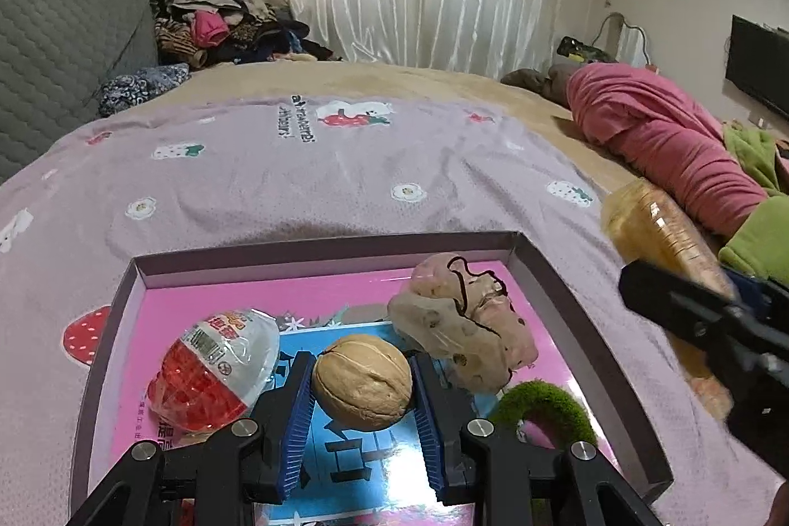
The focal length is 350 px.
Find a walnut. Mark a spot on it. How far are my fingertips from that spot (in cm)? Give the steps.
Where the fingertips would meet: pixel (366, 363), depth ~ 13.1 cm
Walnut: pixel (362, 382), depth ~ 10.0 cm
Forward = object depth - fingertip depth = 10.0 - 13.1 = -3.1 cm
Right of the fingertips ~ -0.1 cm
Down from the fingertips ~ -0.2 cm
Total distance = sqrt(forward**2 + right**2 + down**2) = sqrt((-3.1)**2 + (-0.1)**2 + (-0.2)**2) = 3.1 cm
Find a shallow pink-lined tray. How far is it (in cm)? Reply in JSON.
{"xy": [590, 338], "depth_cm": 19.5}
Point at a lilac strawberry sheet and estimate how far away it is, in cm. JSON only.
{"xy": [316, 181], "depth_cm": 34.3}
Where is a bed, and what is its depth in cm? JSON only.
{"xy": [428, 86], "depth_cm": 89.3}
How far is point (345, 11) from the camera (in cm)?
173.1
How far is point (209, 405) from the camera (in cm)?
13.3
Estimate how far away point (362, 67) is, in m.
1.099
